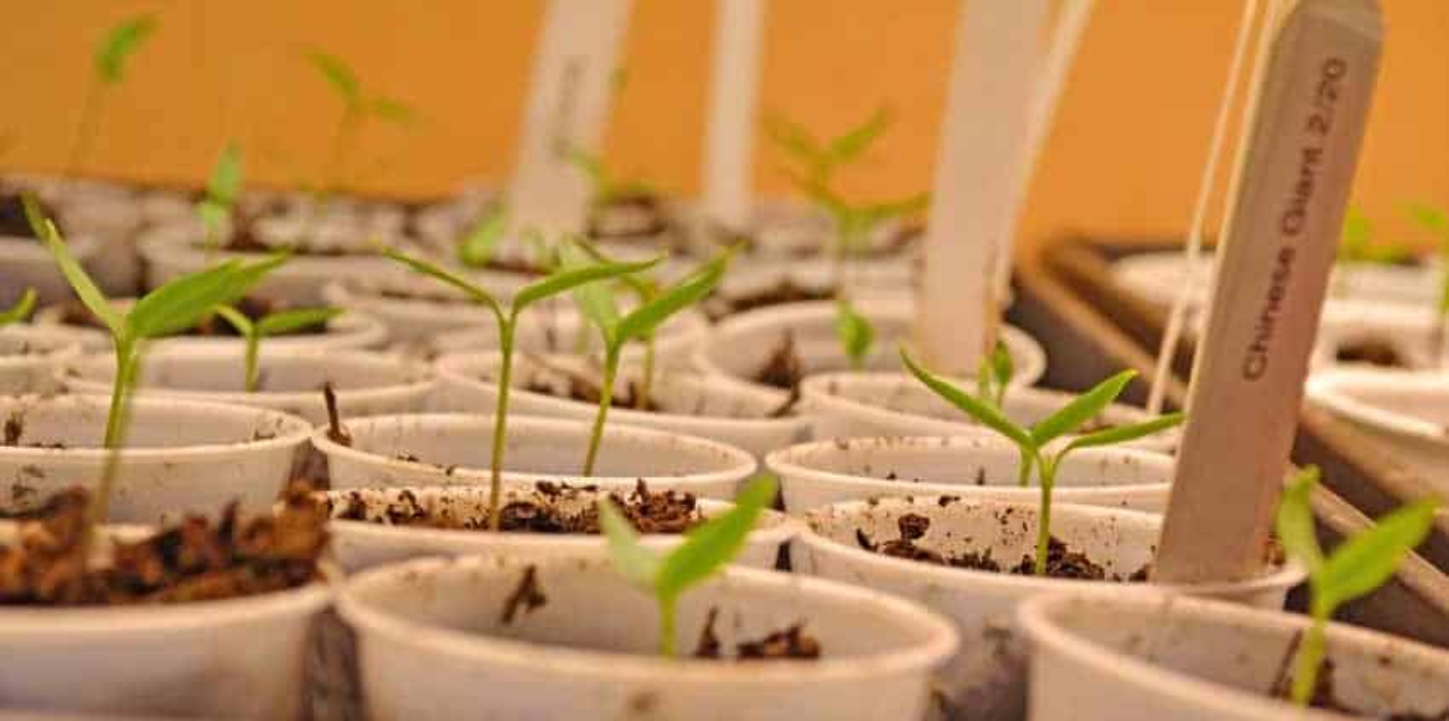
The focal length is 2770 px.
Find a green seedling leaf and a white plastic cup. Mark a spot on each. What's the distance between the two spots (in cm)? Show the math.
Green seedling leaf: at (577, 280), depth ≈ 40.6 cm
White plastic cup: at (515, 547), depth ≈ 39.8 cm
Difference in the image plane ≈ 4.0 cm
Depth difference = 40.6 - 39.8 = 0.8 cm
Total distance = sqrt(difference in the image plane^2 + depth difference^2) = sqrt(4.0^2 + 0.8^2) = 4.1 cm
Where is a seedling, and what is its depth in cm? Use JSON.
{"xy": [140, 328], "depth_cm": 40.3}
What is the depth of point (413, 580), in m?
0.384
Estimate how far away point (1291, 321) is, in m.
0.399
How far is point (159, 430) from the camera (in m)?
0.485
